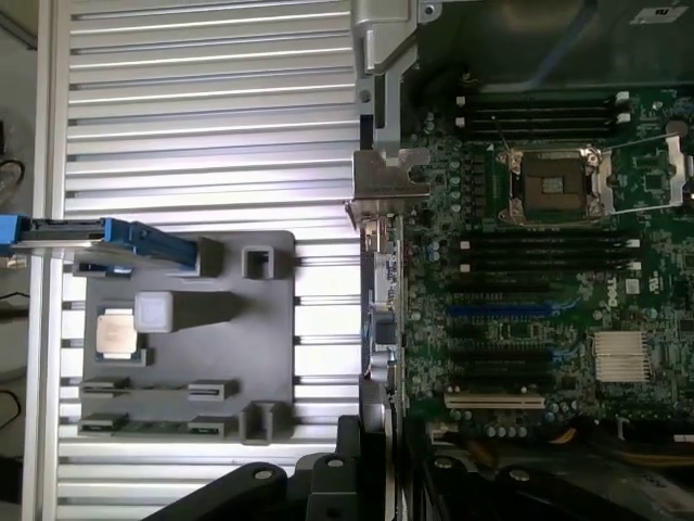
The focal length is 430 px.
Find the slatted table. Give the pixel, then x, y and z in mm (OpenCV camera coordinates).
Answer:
[206, 130], at (-149, -144, 455)

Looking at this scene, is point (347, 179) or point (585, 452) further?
point (347, 179)

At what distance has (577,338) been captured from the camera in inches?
15.26

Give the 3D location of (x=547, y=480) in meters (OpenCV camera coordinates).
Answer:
(0.043, 0.046, 0.090)

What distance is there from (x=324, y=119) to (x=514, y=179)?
199 mm

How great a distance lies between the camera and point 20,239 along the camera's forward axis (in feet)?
0.953

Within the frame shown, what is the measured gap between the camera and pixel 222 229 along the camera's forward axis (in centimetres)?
44.5

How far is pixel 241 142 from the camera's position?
1.478 feet

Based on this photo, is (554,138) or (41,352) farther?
(41,352)

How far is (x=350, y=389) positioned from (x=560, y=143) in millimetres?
309

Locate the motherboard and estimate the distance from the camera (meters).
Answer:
(531, 271), 0.395 meters

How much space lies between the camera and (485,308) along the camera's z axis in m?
0.396

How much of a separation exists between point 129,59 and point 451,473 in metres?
0.534

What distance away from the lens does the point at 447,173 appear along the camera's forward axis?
40.7 centimetres

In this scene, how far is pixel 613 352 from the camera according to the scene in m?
0.377

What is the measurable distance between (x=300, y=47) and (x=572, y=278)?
0.359 m

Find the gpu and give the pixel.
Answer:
[377,315]

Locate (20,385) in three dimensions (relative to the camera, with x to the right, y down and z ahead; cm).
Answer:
(-102.3, 37.7, 132.4)

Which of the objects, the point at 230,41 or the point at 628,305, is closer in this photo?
the point at 628,305

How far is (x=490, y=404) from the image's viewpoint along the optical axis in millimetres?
378
